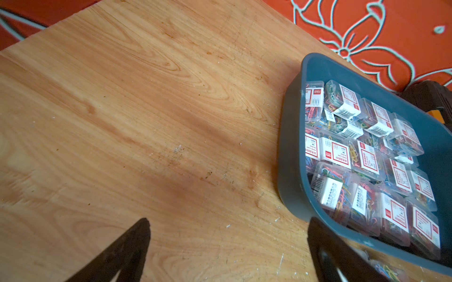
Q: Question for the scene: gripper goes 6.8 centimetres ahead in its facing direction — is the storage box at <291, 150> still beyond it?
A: Yes
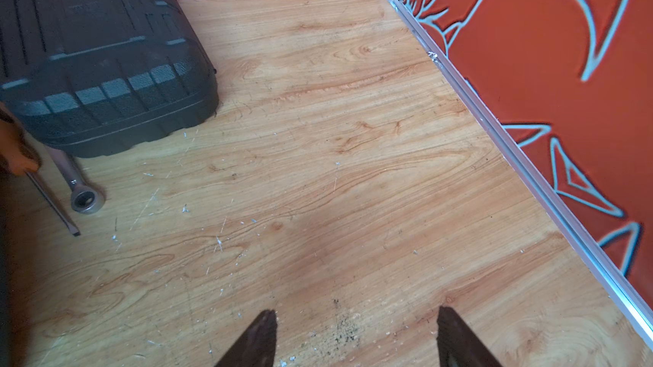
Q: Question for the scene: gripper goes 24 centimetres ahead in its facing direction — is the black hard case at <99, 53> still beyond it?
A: No
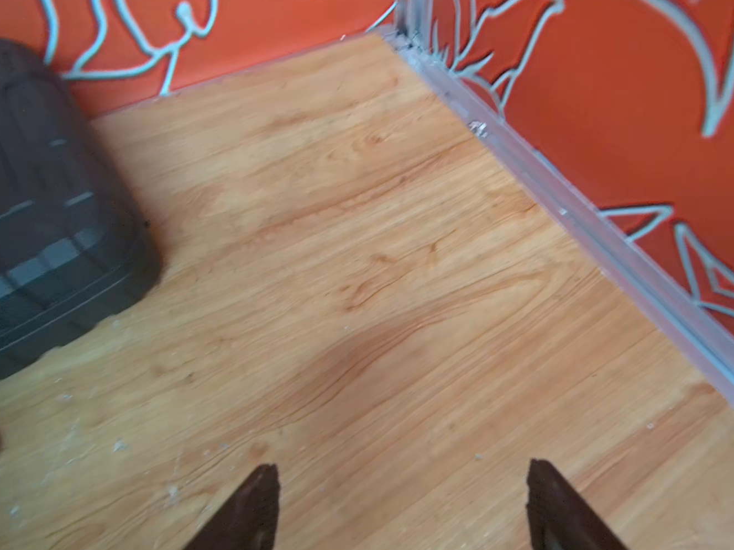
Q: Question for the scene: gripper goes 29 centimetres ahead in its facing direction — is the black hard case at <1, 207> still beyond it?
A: No
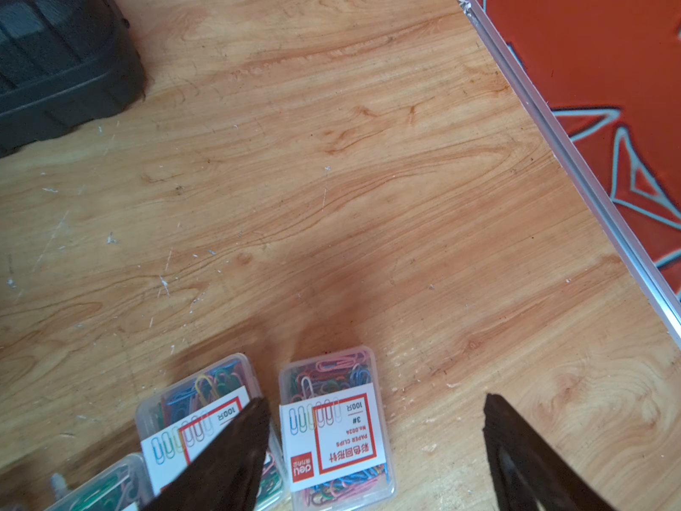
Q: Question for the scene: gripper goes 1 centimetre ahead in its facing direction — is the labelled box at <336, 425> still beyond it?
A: Yes
